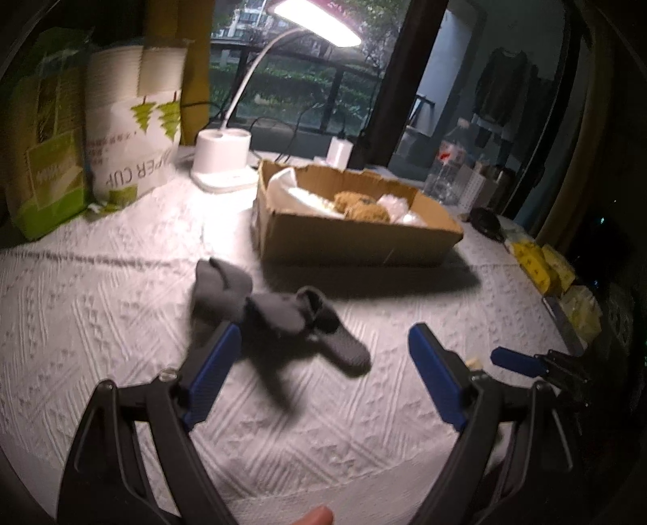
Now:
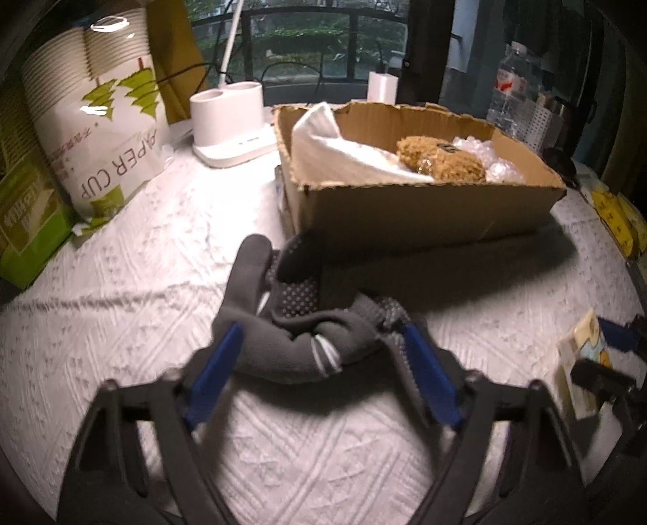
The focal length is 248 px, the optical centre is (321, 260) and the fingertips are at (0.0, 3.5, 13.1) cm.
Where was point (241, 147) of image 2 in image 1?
[228, 181]
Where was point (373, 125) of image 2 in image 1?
[321, 181]
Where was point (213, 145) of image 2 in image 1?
[207, 173]
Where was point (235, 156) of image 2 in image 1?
[223, 186]
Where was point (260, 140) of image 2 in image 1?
[241, 179]
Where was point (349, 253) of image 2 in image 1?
[290, 258]
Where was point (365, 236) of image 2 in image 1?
[301, 246]
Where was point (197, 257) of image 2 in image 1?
[194, 247]
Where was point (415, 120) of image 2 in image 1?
[353, 181]
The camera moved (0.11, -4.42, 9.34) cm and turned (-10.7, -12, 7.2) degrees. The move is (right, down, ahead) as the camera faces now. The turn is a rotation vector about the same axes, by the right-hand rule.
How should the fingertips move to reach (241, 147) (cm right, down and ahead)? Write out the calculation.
Same point in image 1: (228, 181)
Lens distortion: too large to triangulate
Depth by eye ≈ 24.1 cm
Right of the camera ≈ -8.8 cm
Down from the camera ≈ -12.4 cm
From the fingertips = (right, down, depth) - fingertips = (-8.8, -12.4, 24.1) - (0.0, 3.5, 13.1) = (-8.8, -15.9, 11.0) cm
Between the fingers? no
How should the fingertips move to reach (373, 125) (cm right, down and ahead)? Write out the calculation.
Same point in image 1: (321, 181)
Lens distortion: too large to triangulate
Depth by eye ≈ 20.1 cm
Right of the camera ≈ 4.7 cm
Down from the camera ≈ -12.5 cm
From the fingertips = (right, down, depth) - fingertips = (4.7, -12.5, 20.1) - (0.0, 3.5, 13.1) = (4.7, -16.0, 7.0) cm
Between the fingers? no
